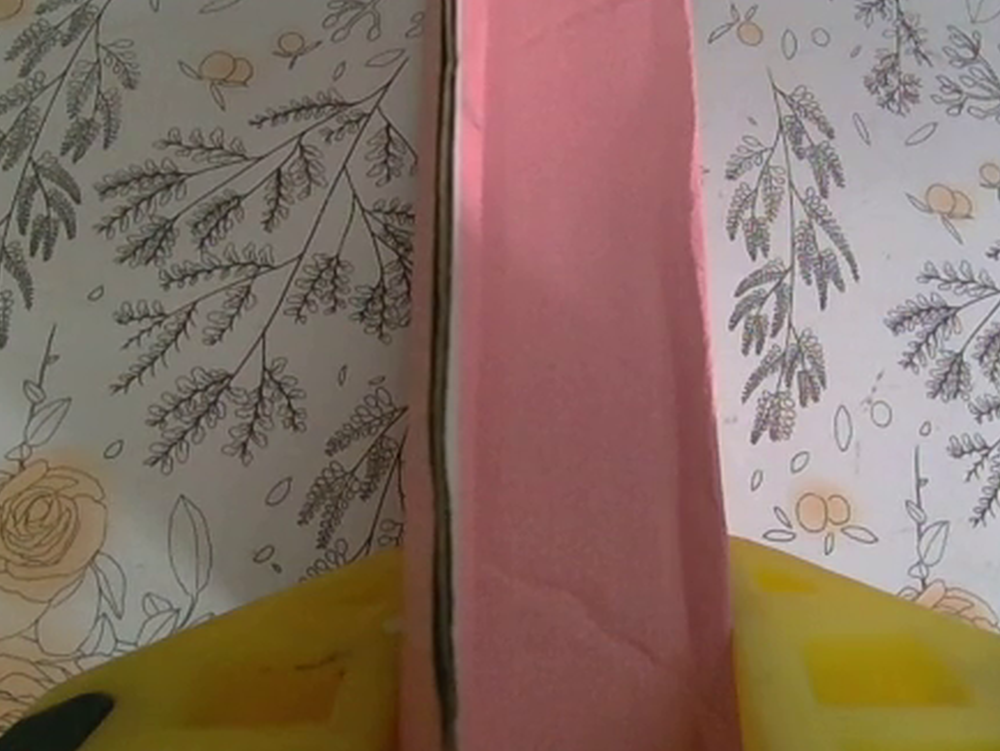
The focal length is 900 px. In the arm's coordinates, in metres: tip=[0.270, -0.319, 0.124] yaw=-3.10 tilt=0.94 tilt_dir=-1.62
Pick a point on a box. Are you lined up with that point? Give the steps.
Box: pixel (558, 169)
Spot straight below the gripper: (571, 590)
Gap right in the image ≈ -0.004 m
Gap up in the image ≈ 0.032 m
Image right, in the arm's axes = (cos(yaw), sin(yaw)) = (cos(-3.10), sin(-3.10)) = (-0.999, -0.042)
Image up, in the arm's axes = (-sin(yaw), cos(yaw)) = (0.042, -0.999)
Move = gap right × image right + gap up × image up = -0.004 × (-0.999, -0.042) + 0.032 × (0.042, -0.999) = (0.005, -0.032) m
Goal = tip + move = (0.270, -0.319) + (0.005, -0.032) = (0.275, -0.351) m
Distance to move = √(0.005² + (-0.032)²) = 0.032 m
Lined up (within 0.02 m)? 0.032 ≥ 0.02, so no
